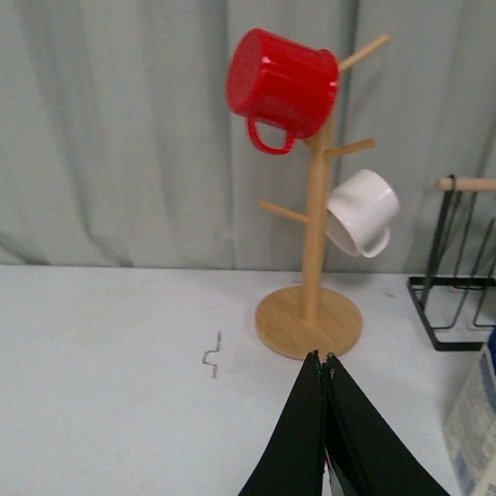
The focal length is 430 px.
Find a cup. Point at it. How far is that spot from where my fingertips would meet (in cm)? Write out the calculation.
Where the fingertips would meet: pixel (311, 356), depth ≈ 10.2 cm
Cup: pixel (281, 83), depth ≈ 32.1 cm
Ahead = object depth - fingertip depth = 32.1 - 10.2 = 21.9 cm
Right of the fingertips ≈ -0.3 cm
Down from the fingertips ≈ -15.8 cm
Distance = √(ahead² + right² + down²) = √(21.9² + (-0.3)² + (-15.8)²) = 27.0 cm
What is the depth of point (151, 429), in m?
0.390
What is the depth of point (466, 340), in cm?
49.2
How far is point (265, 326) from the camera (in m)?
0.491
